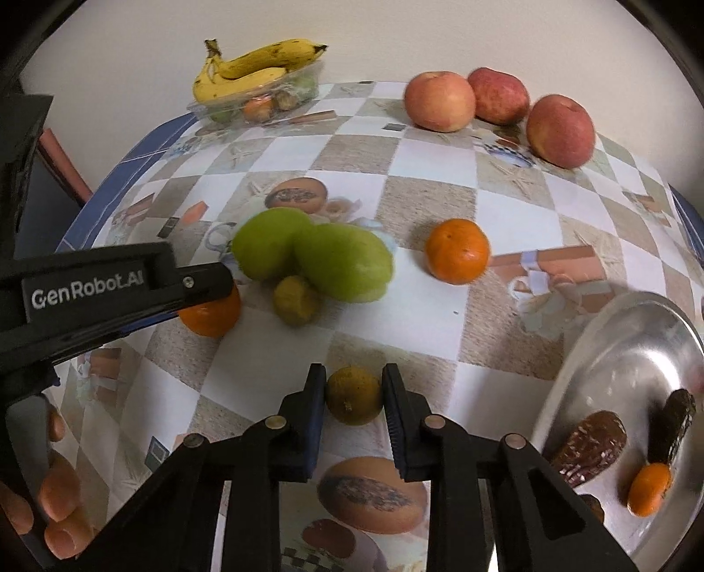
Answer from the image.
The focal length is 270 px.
Is the surface at (567, 230) set back farther from the camera than the surface at (180, 239)?
=> no
Is the gap between the camera and the surface at (243, 444) smaller than 5.9 inches?
=> yes
Report the point-to-point distance between the surface at (300, 410) and the surface at (180, 239). Measure in inches.
=> 7.8 inches
Next, the distance between the surface at (567, 230) and the surface at (318, 416). Measure in inches.
=> 7.8 inches
Estimate, in the real 3D scene, the distance from the surface at (243, 444) to the surface at (400, 377). Measure in inches.
=> 2.6 inches
How far into the scene is the surface at (191, 312), counting from the camera in inches?
=> 5.1 inches
What's the z-distance of the surface at (400, 377) from the camera in inches?
=> 4.2 inches
